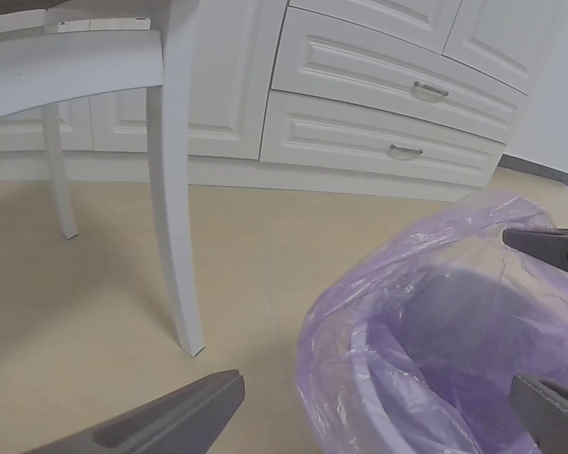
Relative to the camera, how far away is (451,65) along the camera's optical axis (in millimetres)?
623

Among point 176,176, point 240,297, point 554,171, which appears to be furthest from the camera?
point 554,171

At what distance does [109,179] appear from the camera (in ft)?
2.411

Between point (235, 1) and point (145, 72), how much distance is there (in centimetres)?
47.5

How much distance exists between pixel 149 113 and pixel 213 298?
341 mm

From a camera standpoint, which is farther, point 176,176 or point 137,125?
point 137,125

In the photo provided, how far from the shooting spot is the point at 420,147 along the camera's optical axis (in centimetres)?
76.8

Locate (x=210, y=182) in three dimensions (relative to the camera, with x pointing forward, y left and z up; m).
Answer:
(0.781, 0.192, 0.114)

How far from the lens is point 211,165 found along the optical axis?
29.61 inches

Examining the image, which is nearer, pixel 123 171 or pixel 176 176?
pixel 176 176

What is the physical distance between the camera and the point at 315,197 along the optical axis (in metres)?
0.814

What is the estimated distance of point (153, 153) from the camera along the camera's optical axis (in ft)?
0.801

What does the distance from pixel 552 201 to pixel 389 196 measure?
120.5 centimetres

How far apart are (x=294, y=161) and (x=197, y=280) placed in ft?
1.297

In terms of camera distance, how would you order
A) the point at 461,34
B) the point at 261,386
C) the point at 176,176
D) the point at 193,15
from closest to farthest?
the point at 193,15 → the point at 176,176 → the point at 261,386 → the point at 461,34

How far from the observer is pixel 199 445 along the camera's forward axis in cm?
7.4

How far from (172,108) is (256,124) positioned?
494mm

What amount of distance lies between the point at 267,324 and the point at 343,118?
51.2cm

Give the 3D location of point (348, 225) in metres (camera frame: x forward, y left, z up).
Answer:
(0.725, -0.159, 0.006)

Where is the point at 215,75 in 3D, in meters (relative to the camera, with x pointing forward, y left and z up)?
(0.612, 0.160, 0.320)

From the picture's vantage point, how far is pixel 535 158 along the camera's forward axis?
1480 millimetres

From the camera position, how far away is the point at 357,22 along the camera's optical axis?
0.557 metres
